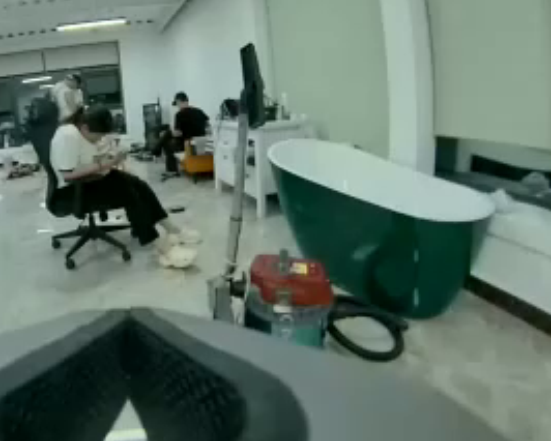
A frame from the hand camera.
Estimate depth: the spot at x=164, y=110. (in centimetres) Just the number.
528.7
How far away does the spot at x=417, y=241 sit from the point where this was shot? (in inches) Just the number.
54.1
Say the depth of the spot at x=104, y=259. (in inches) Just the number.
74.3
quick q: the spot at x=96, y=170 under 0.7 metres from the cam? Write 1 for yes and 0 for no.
0
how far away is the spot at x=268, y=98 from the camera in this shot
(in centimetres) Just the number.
300.3
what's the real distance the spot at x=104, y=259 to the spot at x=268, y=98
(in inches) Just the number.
84.3
